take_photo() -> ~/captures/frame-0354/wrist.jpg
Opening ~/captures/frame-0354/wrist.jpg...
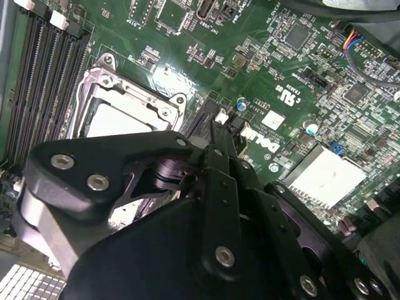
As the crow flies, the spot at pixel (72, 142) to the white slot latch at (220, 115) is 10.2 cm.
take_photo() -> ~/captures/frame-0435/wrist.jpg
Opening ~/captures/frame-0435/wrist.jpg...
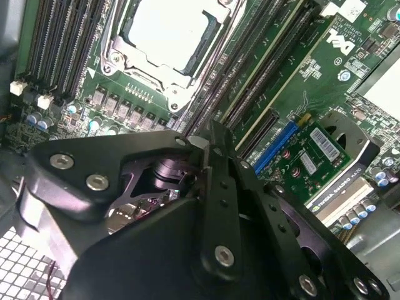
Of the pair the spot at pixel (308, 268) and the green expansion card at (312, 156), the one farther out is the green expansion card at (312, 156).
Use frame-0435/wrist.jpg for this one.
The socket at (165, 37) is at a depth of 16.2 cm.
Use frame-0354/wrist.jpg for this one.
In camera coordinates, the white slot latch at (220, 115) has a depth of 16.4 cm.
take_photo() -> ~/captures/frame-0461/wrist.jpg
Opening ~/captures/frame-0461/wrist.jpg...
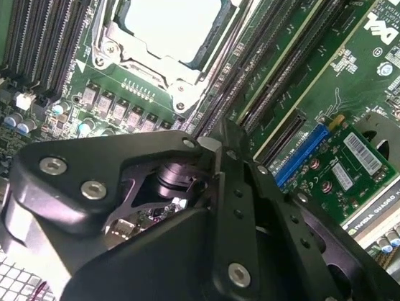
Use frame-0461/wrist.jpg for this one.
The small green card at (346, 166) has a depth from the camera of 14.5 cm.
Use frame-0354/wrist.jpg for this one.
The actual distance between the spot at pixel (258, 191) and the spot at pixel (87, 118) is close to 14.3 cm.
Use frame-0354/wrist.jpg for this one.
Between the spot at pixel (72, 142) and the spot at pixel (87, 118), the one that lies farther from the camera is the spot at pixel (87, 118).
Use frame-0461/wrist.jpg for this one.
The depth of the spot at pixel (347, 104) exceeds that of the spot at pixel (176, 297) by 11.4 cm.
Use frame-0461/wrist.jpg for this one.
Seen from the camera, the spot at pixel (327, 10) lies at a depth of 14.7 cm.
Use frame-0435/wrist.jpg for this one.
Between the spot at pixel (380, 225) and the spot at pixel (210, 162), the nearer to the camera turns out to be the spot at pixel (210, 162).
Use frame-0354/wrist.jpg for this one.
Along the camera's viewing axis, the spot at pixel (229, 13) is 15.1 cm out.
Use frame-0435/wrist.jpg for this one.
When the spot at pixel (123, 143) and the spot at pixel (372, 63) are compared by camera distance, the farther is the spot at pixel (372, 63).
